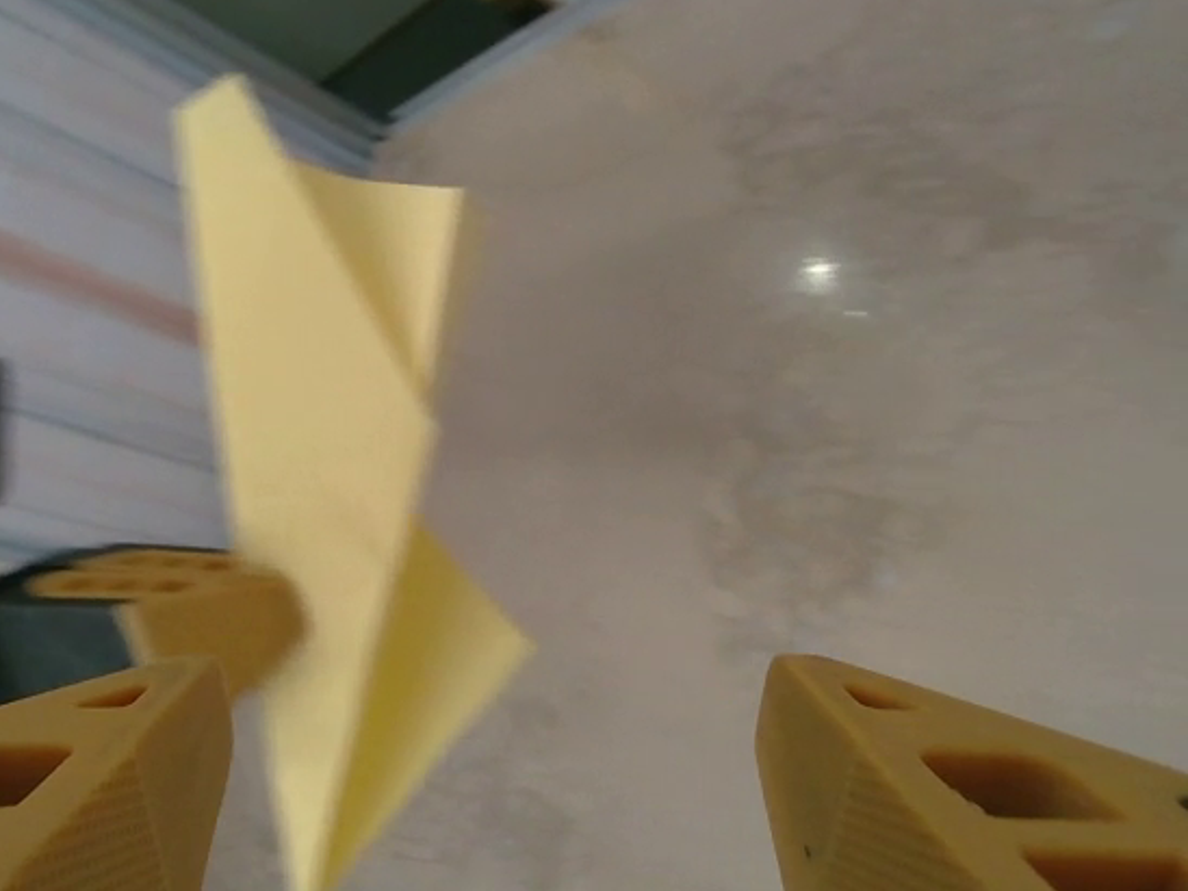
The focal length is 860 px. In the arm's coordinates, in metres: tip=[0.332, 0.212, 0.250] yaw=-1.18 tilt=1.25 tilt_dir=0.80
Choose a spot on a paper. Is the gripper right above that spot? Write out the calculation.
Paper: pixel (324, 272)
Going straight down, the gripper lands: right of the picture
Offset right in the picture ≈ -0.071 m
Offset up in the picture ≈ 0.111 m
Picture right, in the arm's axes = (cos(yaw), sin(yaw)) = (cos(-1.18), sin(-1.18)) = (0.381, -0.925)
Picture up, in the arm's axes = (-sin(yaw), cos(yaw)) = (0.925, 0.381)
Move = offset right × picture right + offset up × picture up = -0.071 × (0.381, -0.925) + 0.111 × (0.925, 0.381) = (0.076, 0.108) m
Target = tip + move = (0.332, 0.212) + (0.076, 0.108) = (0.408, 0.320) m
Length of the move = √(0.076² + 0.108²) = 0.132 m
Lined up (within 0.02 m)? 0.132 ≥ 0.02, so no
